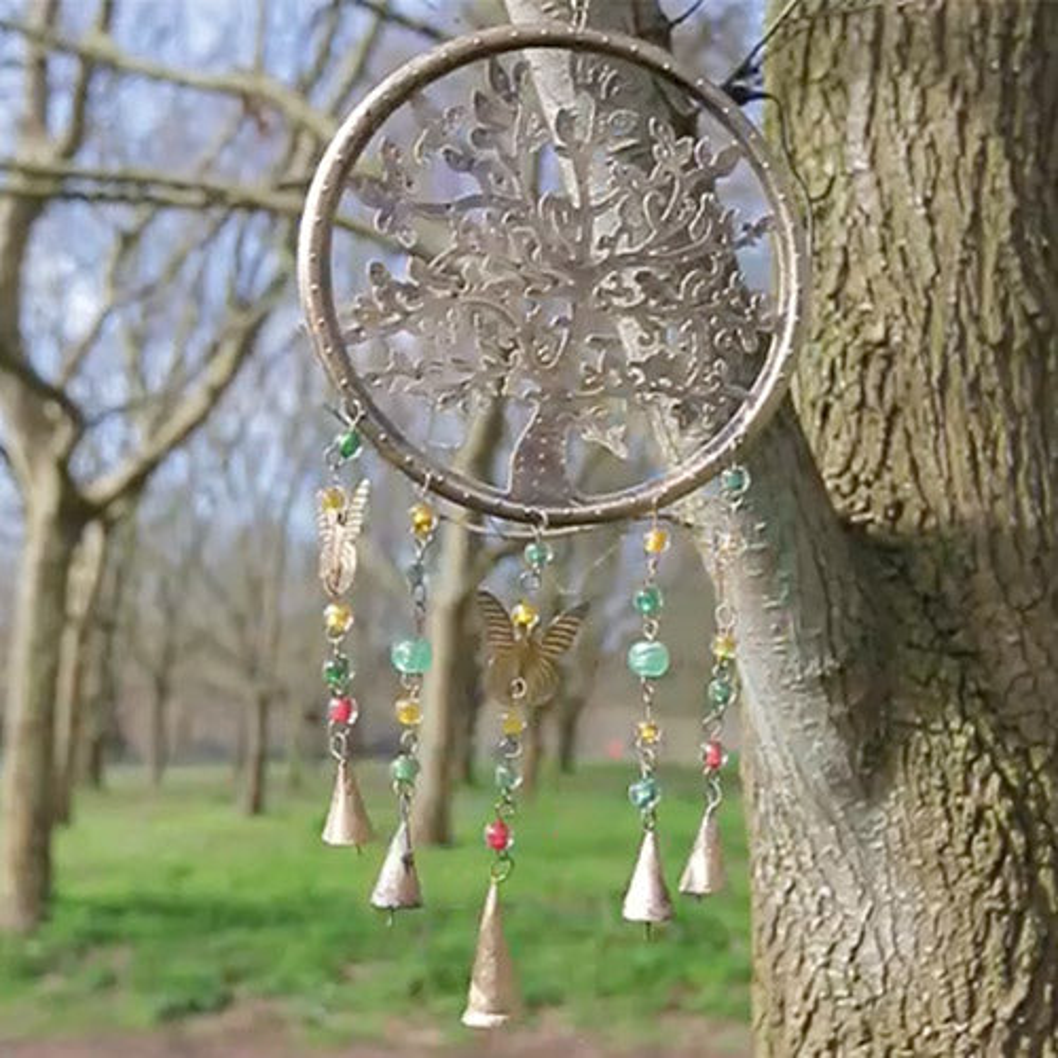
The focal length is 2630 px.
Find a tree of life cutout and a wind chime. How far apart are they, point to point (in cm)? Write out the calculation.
Tree of life cutout: pixel (561, 269), depth ≈ 84.7 cm
Wind chime: pixel (587, 379), depth ≈ 85.0 cm
Difference in the image plane ≈ 3.6 cm
Depth difference = 85.0 − 84.7 = 0.3 cm
Total distance = √(difference in the image plane² + depth difference²) = √(3.6² + 0.3²) = 3.6 cm
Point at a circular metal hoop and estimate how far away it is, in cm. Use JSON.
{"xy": [358, 390], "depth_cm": 82.4}
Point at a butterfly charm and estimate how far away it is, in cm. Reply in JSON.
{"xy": [339, 534], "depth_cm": 86.1}
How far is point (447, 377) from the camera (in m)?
0.841
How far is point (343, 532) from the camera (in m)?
0.860
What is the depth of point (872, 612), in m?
0.993
